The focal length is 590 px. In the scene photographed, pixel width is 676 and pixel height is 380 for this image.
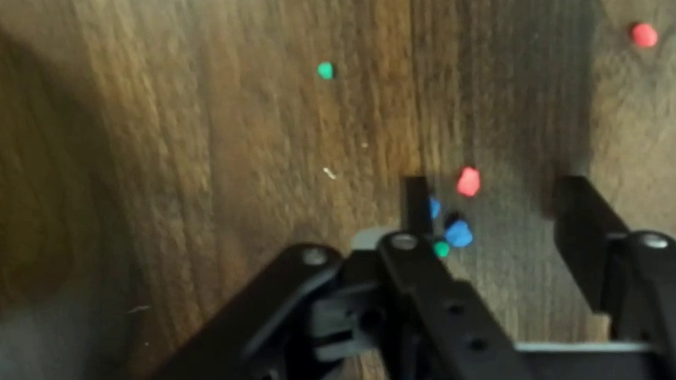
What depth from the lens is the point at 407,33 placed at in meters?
0.153

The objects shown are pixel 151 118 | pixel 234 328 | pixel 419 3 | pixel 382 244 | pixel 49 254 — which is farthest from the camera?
pixel 49 254

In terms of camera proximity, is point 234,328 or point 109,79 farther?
point 109,79

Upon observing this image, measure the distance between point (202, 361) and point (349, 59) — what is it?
3.60 inches

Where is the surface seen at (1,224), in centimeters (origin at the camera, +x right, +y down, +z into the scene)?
(-10.2, 1.0, 19.0)

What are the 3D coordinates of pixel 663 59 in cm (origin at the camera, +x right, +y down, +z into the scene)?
(8.7, -3.5, 15.0)

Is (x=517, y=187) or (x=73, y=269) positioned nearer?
(x=517, y=187)

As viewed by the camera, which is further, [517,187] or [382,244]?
[517,187]

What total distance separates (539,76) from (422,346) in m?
0.091

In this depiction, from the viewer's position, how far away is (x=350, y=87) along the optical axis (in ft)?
0.527

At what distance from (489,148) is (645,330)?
0.077 metres

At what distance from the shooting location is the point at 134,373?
0.701 feet

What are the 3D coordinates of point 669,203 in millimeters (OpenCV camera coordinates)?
(99, 4, 168)

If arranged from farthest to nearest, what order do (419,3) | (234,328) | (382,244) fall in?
(419,3)
(382,244)
(234,328)

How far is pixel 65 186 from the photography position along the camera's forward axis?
7.18 inches

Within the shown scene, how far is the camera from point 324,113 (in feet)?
0.541

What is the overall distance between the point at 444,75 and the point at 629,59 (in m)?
0.050

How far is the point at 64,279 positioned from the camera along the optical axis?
0.198m

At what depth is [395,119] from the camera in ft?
0.538

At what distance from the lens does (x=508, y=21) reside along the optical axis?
14.9cm

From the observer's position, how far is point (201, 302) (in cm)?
19.8

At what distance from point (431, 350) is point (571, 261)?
0.081 meters
